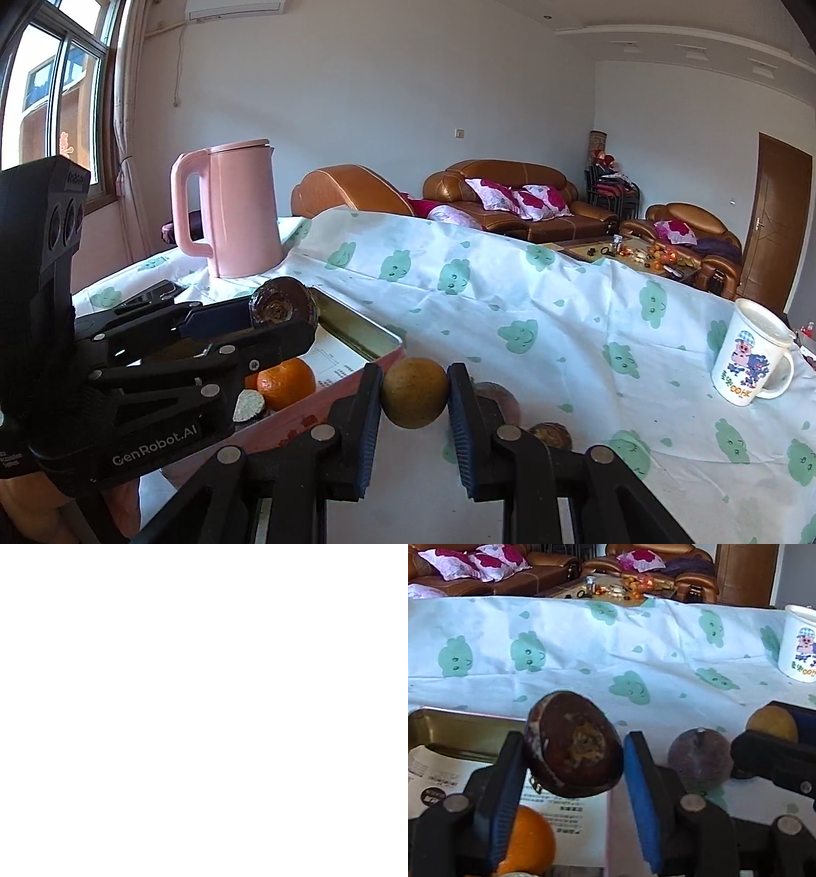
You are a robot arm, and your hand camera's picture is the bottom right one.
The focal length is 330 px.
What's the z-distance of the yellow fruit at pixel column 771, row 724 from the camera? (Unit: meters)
The camera is 0.132m from the yellow fruit at pixel column 771, row 724.
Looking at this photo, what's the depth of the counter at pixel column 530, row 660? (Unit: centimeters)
Depth: 39.2cm.
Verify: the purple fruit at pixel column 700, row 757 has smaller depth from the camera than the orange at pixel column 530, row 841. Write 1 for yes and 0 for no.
0
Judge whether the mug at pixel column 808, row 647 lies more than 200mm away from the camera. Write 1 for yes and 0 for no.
1
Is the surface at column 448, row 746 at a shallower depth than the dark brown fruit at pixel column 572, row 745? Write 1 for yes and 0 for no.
0
